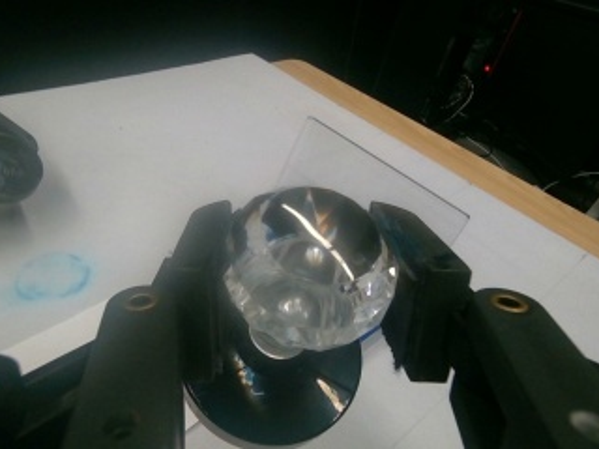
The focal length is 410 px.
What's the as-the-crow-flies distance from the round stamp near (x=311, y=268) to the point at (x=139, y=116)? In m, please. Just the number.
0.433
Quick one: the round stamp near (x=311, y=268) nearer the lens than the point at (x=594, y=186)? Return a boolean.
true
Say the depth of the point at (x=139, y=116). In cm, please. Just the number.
45.0
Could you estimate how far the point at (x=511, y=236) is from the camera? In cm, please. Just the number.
38.7
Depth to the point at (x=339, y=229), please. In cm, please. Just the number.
8.6
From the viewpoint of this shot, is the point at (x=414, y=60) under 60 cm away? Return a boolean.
false
